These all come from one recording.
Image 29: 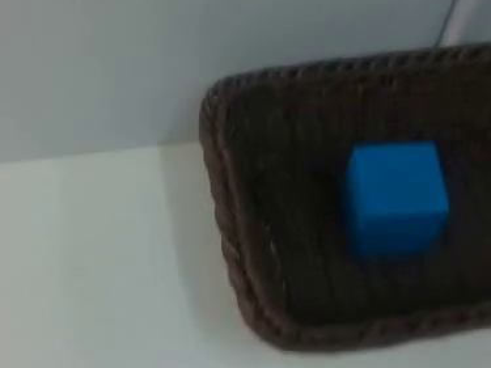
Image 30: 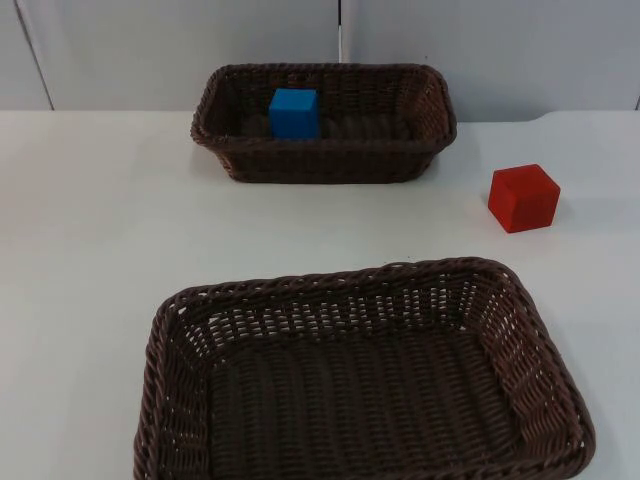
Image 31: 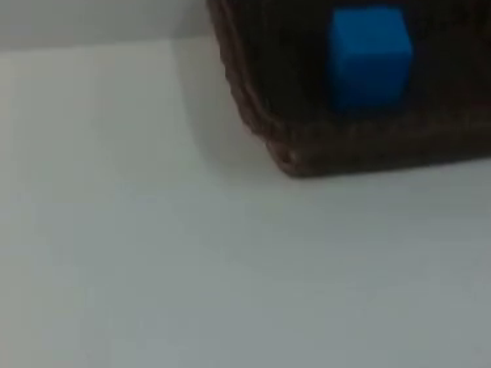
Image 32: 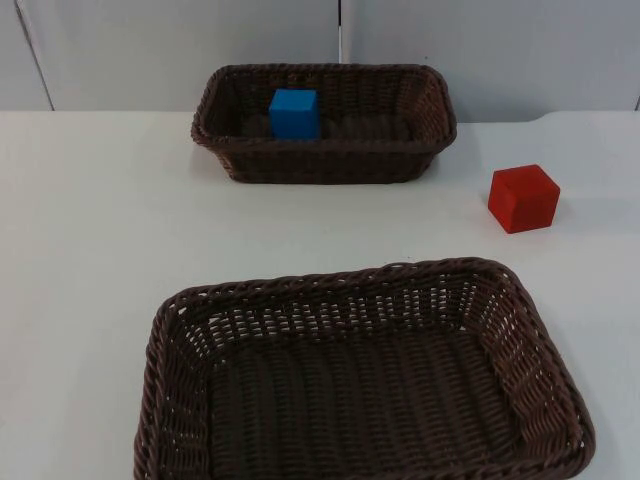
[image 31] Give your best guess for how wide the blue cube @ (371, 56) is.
The span of the blue cube @ (371, 56) from edge to edge is 2.3 in.
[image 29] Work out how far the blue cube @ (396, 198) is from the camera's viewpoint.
The blue cube @ (396, 198) is at a depth of 18.2 in.
